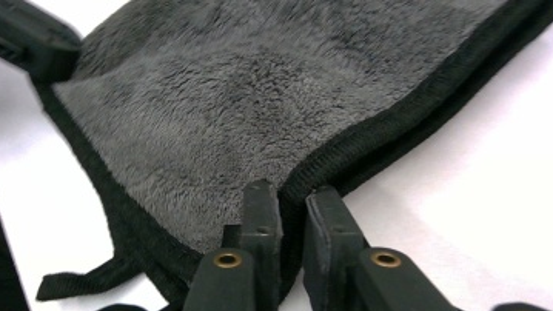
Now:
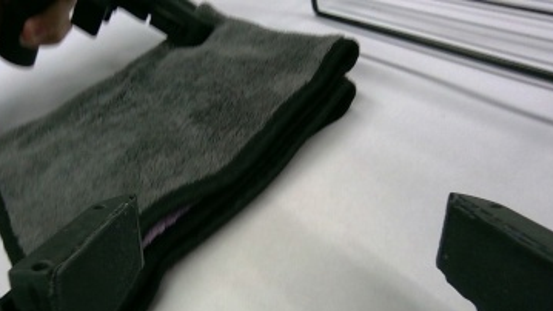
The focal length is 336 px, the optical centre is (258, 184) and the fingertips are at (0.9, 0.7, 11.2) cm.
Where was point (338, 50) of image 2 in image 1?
out of view
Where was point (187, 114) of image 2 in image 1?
[327, 36]
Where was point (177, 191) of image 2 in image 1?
[345, 132]
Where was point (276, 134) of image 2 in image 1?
[479, 57]
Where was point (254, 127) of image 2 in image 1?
[441, 51]
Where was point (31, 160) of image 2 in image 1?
[108, 84]
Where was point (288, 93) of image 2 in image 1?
[488, 8]
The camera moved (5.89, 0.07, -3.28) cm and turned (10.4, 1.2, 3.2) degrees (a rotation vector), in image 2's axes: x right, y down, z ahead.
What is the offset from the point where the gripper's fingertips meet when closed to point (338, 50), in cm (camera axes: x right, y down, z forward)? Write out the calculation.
Same point in image 1: out of view, so can't triangulate
Depth ≈ 17.1 cm
Right of the camera = (x - centre x) × depth / focal length = (338 - 258) × 17.1 / 336 = 4.1 cm
Down from the camera = (y - centre y) × depth / focal length = (50 - 184) × 17.1 / 336 = -6.8 cm
From the fingertips = (right, down, depth) - fingertips = (4.1, -6.8, 17.1) - (0.9, 0.7, 11.2) = (3.2, -7.5, 5.9) cm
Is that point where the fingertips would close? no
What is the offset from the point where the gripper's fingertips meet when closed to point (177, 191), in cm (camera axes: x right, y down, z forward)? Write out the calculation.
Same point in image 1: (345, 132)
Lens distortion: small
Corrected for the turn = (345, 132) rotated by (-10.4, -1.2, -3.2) degrees = (335, 189)
Parallax in x = 335 - 177 = 158 px
Pixels from centre = 335 - 258 = 77 px
Depth = (focal length × move right - pixels from centre × move ahead) / parallax = (336 × 5.89 - 77 × (-3.28)) / 158 = (1979.04 - (-252.56)) / 158 = 2231.6 / 158 = 14.1 cm
Right of the camera = (x - centre x) × depth / focal length = (177 - 258) × 14.1 / 336 = -3.4 cm
Down from the camera = (y - centre y) × depth / focal length = (191 - 184) × 14.1 / 336 = 0.3 cm
From the fingertips = (right, down, depth) - fingertips = (-3.4, 0.3, 14.1) - (0.9, 0.7, 11.2) = (-4.3, -0.4, 2.9) cm
Is that point where the fingertips would close? no
